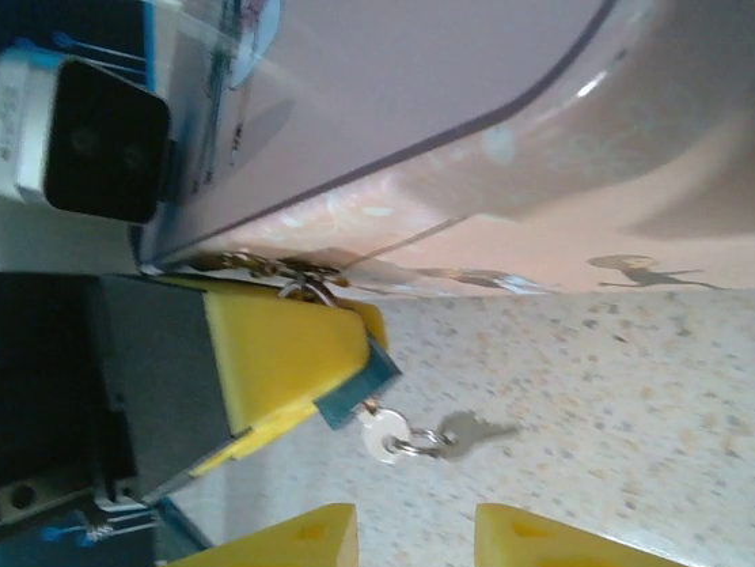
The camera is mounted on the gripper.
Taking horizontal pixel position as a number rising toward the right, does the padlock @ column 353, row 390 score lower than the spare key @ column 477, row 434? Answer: Yes
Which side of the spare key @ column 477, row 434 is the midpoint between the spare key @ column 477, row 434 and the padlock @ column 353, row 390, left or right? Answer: Left
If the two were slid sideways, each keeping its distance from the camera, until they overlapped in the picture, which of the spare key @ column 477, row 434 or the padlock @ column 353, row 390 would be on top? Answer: The padlock
